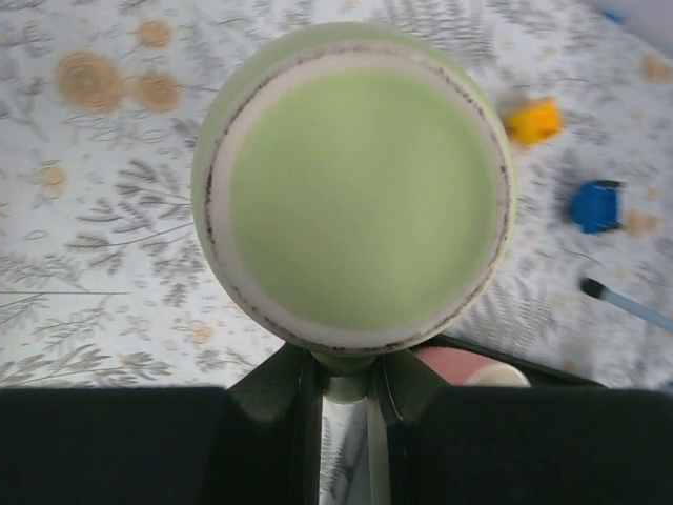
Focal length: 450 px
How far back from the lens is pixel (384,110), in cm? 7.5 centimeters.
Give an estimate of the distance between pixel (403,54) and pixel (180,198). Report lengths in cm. Best guess: 28.4 centimeters.
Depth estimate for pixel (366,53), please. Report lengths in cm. I'd say 7.3 centimeters.
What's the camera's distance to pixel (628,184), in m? Around 0.559 meters.
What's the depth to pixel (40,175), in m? Somewhere near 0.292 meters.
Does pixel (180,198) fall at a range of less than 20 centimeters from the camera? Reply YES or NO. NO.
